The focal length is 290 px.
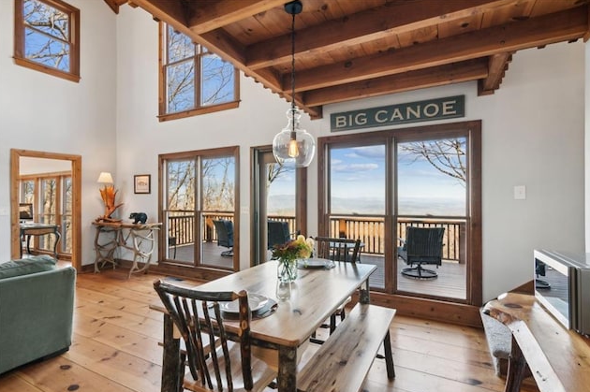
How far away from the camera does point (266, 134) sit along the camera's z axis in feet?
14.5

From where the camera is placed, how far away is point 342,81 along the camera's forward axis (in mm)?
2832

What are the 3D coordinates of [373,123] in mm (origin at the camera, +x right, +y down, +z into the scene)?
(958, -886, 3589)

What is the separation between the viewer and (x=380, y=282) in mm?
3833

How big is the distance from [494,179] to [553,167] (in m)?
0.49

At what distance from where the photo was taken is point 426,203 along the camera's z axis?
3.46m

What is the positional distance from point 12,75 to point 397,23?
5.83m

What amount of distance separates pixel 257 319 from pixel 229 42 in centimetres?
209

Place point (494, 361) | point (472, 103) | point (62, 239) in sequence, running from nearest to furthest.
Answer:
point (494, 361) < point (472, 103) < point (62, 239)

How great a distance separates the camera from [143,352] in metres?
2.61

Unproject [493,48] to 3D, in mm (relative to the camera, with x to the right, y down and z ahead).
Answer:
(1482, -1108, 2192)

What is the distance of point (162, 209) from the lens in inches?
214

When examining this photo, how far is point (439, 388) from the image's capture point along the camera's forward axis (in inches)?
82.5

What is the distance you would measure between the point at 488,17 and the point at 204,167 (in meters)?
4.30

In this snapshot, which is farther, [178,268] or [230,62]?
[178,268]

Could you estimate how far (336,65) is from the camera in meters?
2.86

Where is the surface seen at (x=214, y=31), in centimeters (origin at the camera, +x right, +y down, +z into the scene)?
(-61, -125, 222)

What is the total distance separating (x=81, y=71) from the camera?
215 inches

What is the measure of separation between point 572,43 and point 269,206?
3.92 metres

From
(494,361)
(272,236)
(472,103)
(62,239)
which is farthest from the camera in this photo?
(62,239)

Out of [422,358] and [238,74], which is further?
[238,74]

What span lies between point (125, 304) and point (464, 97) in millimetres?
4794
